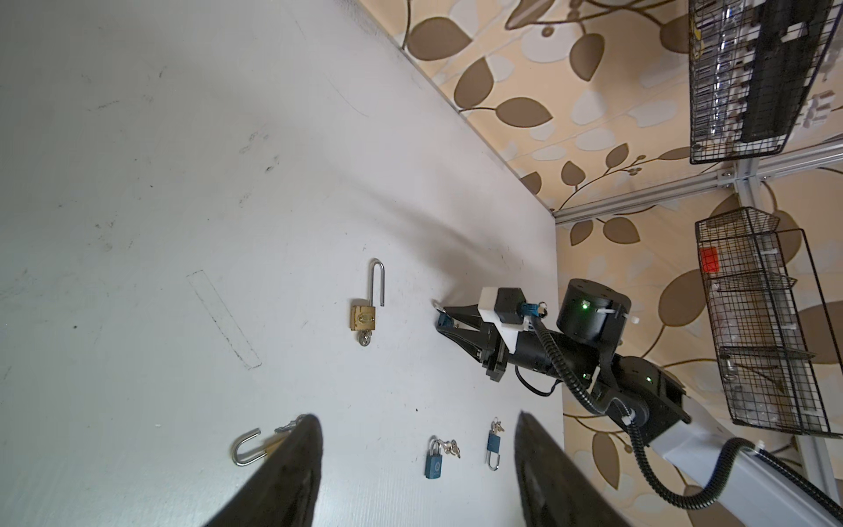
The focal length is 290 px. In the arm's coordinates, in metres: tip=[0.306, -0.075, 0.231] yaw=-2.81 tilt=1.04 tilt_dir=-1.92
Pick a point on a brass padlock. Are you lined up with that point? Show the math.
Brass padlock: at (361, 312)
Going straight down, the gripper lands at: (217, 385)
Gap right in the picture ≈ 0.127 m
Gap up in the picture ≈ 0.064 m
Picture right, in the arm's axes = (cos(yaw), sin(yaw)) = (cos(-2.81), sin(-2.81)) = (-0.946, -0.326)
Picture up, in the arm's axes = (-sin(yaw), cos(yaw)) = (0.326, -0.946)
Move = gap right * picture right + gap up * picture up = 0.127 * (-0.946, -0.326) + 0.064 * (0.326, -0.946) = (-0.099, -0.102) m
Goal = tip + move = (0.306, -0.075) + (-0.099, -0.102) = (0.207, -0.177) m
Distance to move = sqrt((-0.099)^2 + (-0.102)^2) = 0.142 m
Lined up (within 0.02 m)? 0.142 >= 0.02, so no
